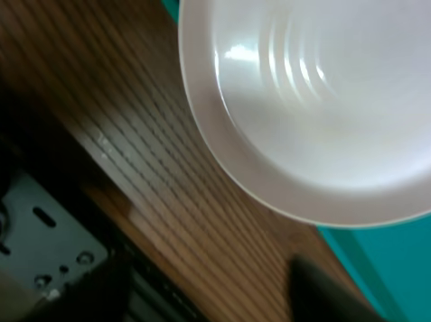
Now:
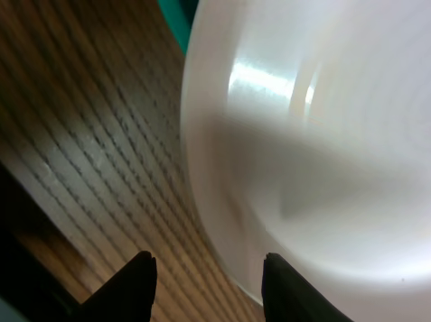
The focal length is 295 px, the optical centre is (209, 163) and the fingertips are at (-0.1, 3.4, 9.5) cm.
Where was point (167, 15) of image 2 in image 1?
[167, 5]
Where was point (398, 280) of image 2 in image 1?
[374, 186]
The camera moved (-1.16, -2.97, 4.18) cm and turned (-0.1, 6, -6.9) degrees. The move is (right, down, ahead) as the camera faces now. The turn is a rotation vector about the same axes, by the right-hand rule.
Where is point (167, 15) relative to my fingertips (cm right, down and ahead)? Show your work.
In image 1: (167, 5)
Lens distortion: small, but the parallax is too slight for a reliable depth
Depth by eye: about 8.2 cm
Right of the camera = (x - centre x) * depth / focal length = (167 - 209) * 8.2 / 295 = -1.2 cm
Down from the camera = (y - centre y) * depth / focal length = (15 - 163) * 8.2 / 295 = -4.1 cm
Offset = (right, down, depth) - fingertips = (-1.2, -4.1, 8.2) - (-0.1, 3.4, 9.5) = (-1.1, -7.5, -1.3) cm
Between the fingers? no
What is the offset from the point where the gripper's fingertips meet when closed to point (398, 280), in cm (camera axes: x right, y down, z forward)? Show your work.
In image 1: (374, 186)
Lens distortion: small
With the camera's turn undone = (374, 186) rotated by (0.1, -6, 6.9) degrees = (332, 201)
Disparity in y = 201 - 280 = -79 px
Pixels from centre = 201 - 163 = 38 px
Depth = (focal length * move down - pixels from centre * move ahead) / disparity = (295 * (-2.97) - 38 * 4.18) / (-79) = (-876.15 - 158.84) / (-79) = -1034.99 / (-79) = 13.1 cm
Right of the camera: about 8.5 cm
Down from the camera: about 5.3 cm
Offset = (right, down, depth) - fingertips = (8.5, 5.3, 13.1) - (-0.1, 3.4, 9.5) = (8.6, 1.9, 3.6) cm
Between the fingers? no
